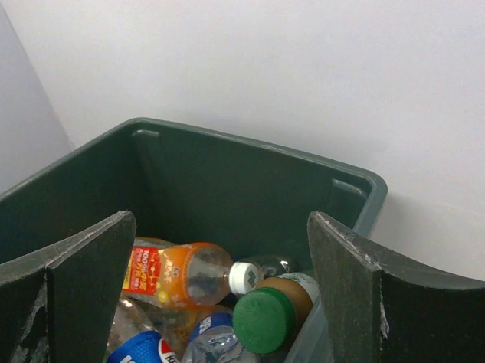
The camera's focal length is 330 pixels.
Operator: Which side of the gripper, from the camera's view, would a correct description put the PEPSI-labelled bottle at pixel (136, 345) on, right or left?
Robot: left
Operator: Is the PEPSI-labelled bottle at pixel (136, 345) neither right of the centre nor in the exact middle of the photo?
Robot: yes
